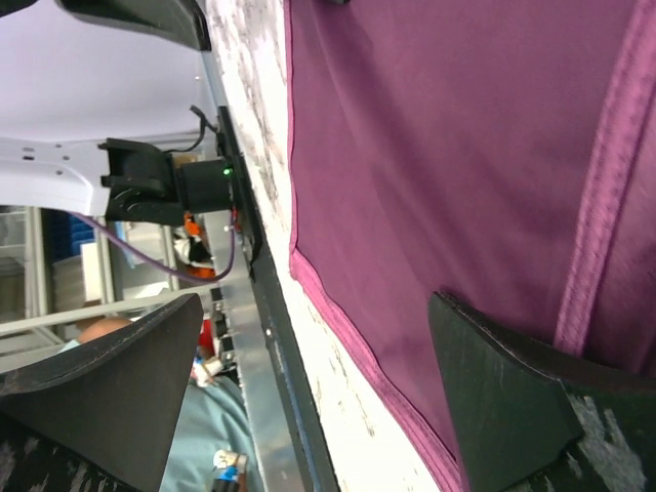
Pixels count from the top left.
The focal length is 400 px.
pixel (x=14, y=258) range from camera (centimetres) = 209.2
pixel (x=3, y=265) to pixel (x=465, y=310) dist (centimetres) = 265.4
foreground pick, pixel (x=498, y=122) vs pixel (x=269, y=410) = pixel (x=498, y=122)
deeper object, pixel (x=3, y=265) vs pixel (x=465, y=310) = pixel (x=3, y=265)
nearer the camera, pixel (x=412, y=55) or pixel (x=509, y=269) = pixel (x=509, y=269)
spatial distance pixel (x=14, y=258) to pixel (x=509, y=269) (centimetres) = 261.6
